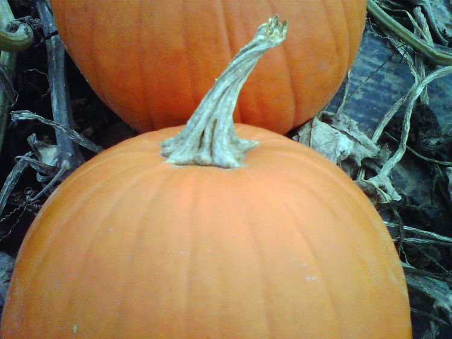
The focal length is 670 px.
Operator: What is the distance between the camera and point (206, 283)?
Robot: about 397 millimeters
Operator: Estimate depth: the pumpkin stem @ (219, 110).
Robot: about 451 millimeters
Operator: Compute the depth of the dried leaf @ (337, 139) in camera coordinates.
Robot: about 625 millimeters
